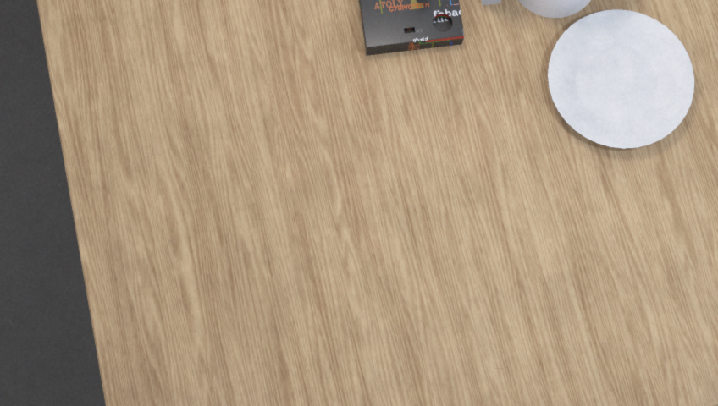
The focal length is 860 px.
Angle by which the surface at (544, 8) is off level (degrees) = 86°
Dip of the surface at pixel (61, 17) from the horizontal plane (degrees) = 0°
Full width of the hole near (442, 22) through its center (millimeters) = 25 mm
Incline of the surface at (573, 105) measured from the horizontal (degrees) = 27°
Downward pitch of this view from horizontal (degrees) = 79°
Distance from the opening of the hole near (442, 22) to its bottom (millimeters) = 14 mm
